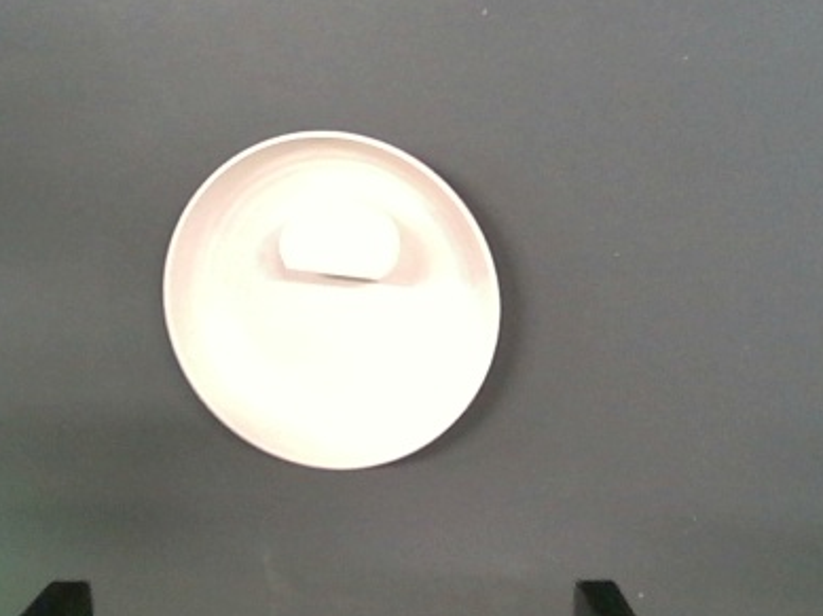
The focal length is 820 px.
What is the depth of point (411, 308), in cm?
47.1
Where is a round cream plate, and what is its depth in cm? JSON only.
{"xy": [331, 280], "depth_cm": 47.8}
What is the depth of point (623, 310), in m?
0.462
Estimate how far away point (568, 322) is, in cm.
47.0
